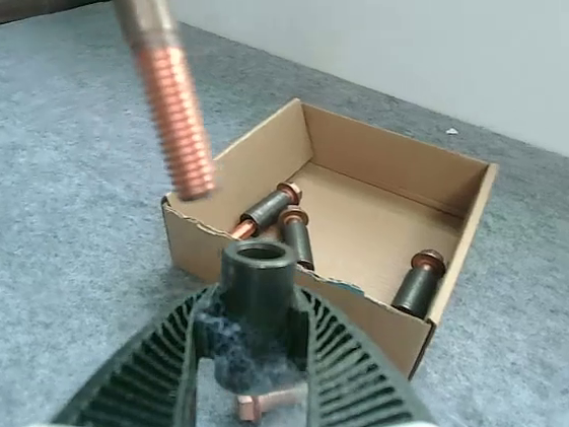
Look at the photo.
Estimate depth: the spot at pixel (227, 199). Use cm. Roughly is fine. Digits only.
29
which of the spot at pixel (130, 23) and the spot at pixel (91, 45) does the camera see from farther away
spot at pixel (91, 45)
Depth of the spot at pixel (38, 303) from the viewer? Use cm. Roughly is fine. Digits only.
25
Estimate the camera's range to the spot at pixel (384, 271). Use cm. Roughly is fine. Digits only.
29
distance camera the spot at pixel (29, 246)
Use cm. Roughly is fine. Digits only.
29
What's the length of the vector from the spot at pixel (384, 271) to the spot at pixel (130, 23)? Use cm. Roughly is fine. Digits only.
24
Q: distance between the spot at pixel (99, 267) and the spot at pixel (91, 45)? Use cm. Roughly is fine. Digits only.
38
